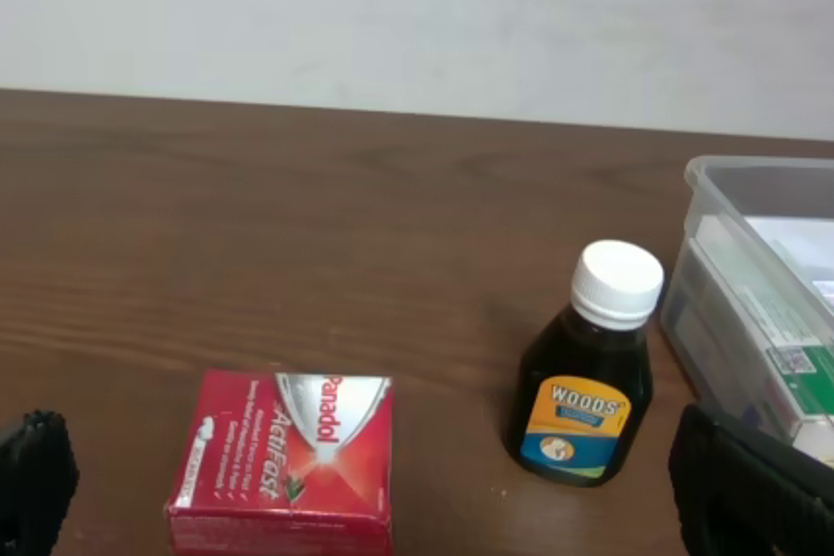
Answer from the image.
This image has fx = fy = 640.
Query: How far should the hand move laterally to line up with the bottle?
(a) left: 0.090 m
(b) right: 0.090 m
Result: (b)
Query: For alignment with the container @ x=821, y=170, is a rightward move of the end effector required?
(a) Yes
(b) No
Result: (a)
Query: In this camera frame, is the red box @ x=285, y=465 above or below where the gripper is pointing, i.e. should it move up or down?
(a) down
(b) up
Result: (a)
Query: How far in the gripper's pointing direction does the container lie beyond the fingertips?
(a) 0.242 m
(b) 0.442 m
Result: (a)
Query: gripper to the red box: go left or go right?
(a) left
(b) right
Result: (a)
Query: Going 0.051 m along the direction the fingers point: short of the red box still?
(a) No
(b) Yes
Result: (b)
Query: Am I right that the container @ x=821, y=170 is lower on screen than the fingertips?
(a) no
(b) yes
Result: (a)
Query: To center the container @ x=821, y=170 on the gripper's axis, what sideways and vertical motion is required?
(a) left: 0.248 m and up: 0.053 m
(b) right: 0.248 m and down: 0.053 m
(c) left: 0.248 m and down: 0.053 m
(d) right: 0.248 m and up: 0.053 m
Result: (b)
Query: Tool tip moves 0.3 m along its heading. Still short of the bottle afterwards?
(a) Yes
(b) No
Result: (b)
